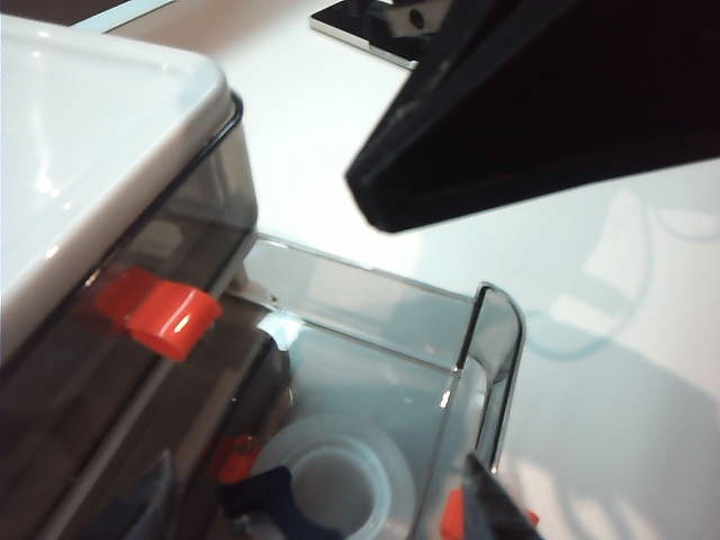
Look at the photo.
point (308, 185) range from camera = 340 millimeters
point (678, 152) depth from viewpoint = 80 millimeters
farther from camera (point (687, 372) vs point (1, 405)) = point (687, 372)
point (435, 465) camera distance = 223 millimeters
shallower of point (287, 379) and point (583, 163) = point (583, 163)
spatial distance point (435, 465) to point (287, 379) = 79 millimeters
